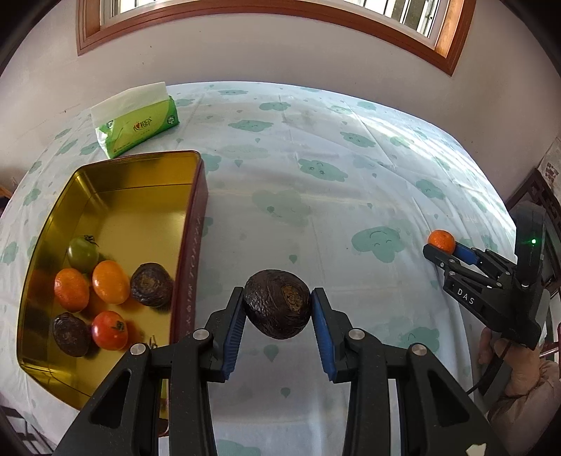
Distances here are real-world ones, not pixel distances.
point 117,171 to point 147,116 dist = 12.4 cm
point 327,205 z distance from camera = 23.9 cm
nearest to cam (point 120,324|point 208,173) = point 120,324
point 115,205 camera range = 20.1 cm
